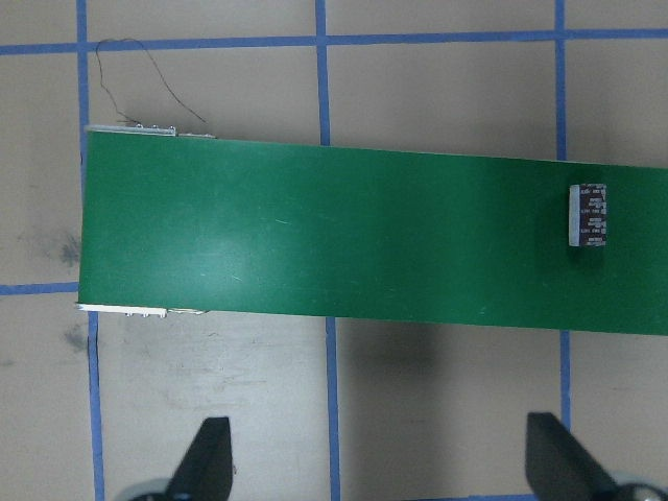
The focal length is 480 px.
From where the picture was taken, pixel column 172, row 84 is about 19.4 in away.
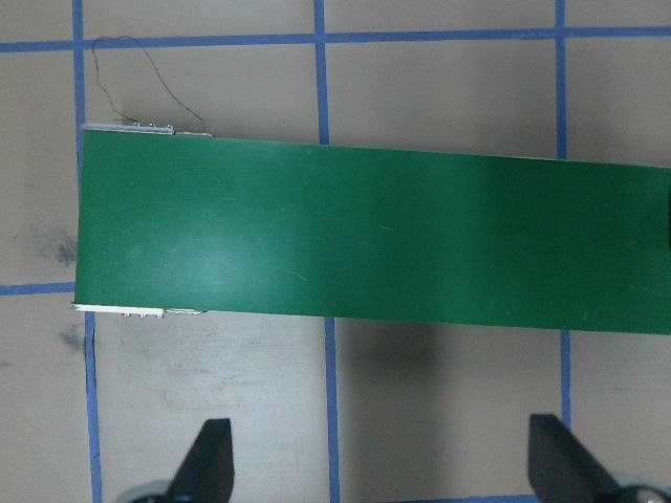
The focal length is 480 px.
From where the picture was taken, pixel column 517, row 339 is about 19.7 in away.
